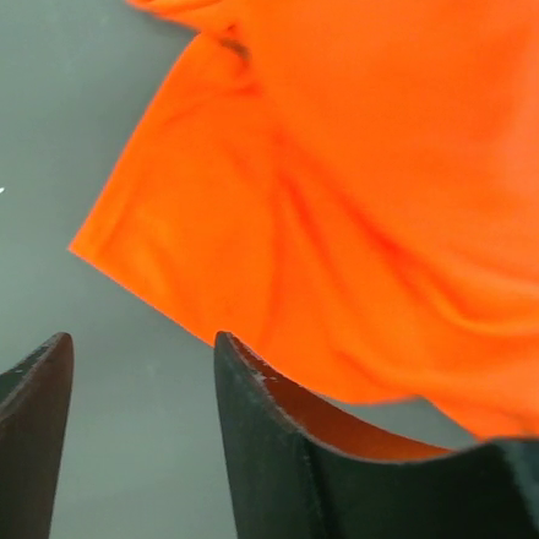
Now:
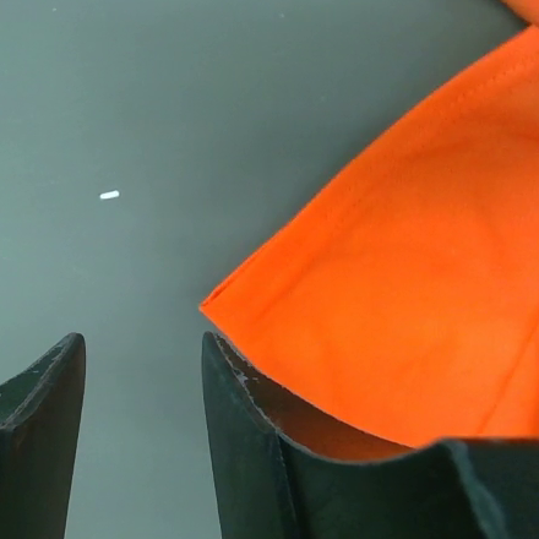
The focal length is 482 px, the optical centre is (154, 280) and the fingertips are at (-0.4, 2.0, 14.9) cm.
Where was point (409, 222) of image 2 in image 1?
[182, 161]
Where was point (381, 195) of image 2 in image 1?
[158, 148]
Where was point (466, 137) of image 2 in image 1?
[194, 103]
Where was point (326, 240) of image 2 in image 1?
[135, 185]
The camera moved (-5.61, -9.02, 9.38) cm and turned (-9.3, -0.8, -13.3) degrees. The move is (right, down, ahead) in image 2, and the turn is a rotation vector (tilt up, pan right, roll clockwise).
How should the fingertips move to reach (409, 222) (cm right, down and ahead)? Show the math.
Same point in image 1: (182, 161)
Lens distortion: small
Without the rotation = (182, 161) rotated by (9.3, 0.8, 13.3) degrees = (228, 85)
Disparity in x = 228 - 409 = -181 px
Pixels from centre = 228 - 154 = 74 px
Depth = (focal length × move right - pixels from centre × move ahead) / disparity = (482 × (-5.61) - 74 × 9.38) / (-181) = (-2704.02 - 694.12) / (-181) = -3398.14 / (-181) = 18.8 cm
Right of the camera = (x - centre x) × depth / focal length = (409 - 154) × 18.8 / 482 = 9.9 cm
Down from the camera = (y - centre y) × depth / focal length = (222 - 280) × 18.8 / 482 = -2.3 cm
From the fingertips = (right, down, depth) - fingertips = (9.9, -2.3, 18.8) - (-0.4, 2.0, 14.9) = (10.3, -4.3, 3.9) cm
Between the fingers? no
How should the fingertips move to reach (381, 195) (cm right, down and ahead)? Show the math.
Same point in image 1: (158, 148)
Lens distortion: small
Without the rotation = (158, 148) rotated by (9.3, 0.8, 13.3) degrees = (207, 65)
Disparity in x = 207 - 381 = -174 px
Pixels from centre = 207 - 154 = 53 px
Depth = (focal length × move right - pixels from centre × move ahead) / disparity = (482 × (-5.61) - 53 × 9.38) / (-174) = (-2704.02 - 497.14) / (-174) = -3201.16 / (-174) = 18.4 cm
Right of the camera = (x - centre x) × depth / focal length = (381 - 154) × 18.4 / 482 = 8.7 cm
Down from the camera = (y - centre y) × depth / focal length = (195 - 280) × 18.4 / 482 = -3.2 cm
From the fingertips = (right, down, depth) - fingertips = (8.7, -3.2, 18.4) - (-0.4, 2.0, 14.9) = (9.1, -5.2, 3.5) cm
Between the fingers? no
